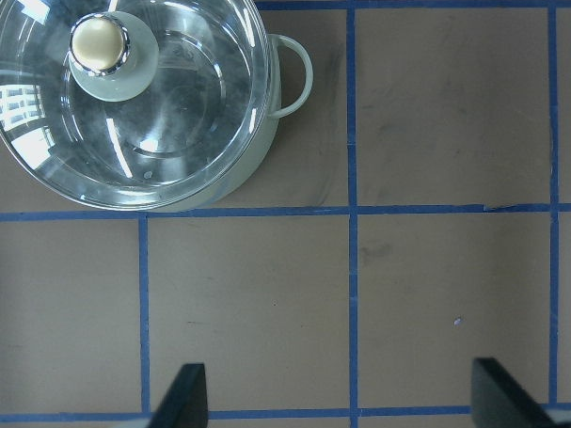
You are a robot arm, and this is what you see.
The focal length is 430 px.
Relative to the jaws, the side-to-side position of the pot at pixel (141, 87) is 137 mm left.
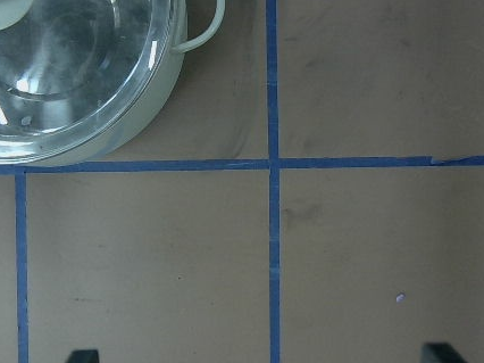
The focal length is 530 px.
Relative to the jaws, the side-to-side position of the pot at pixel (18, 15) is 139 mm left.
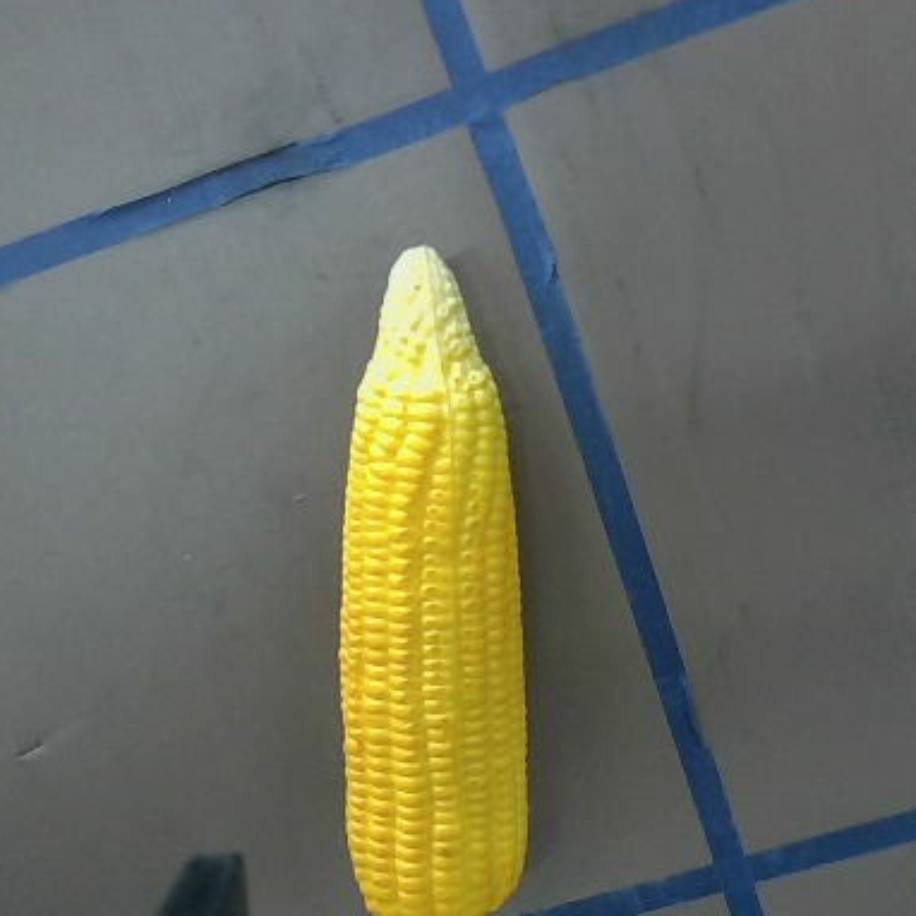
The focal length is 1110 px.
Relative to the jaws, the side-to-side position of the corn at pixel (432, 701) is 27 mm left.
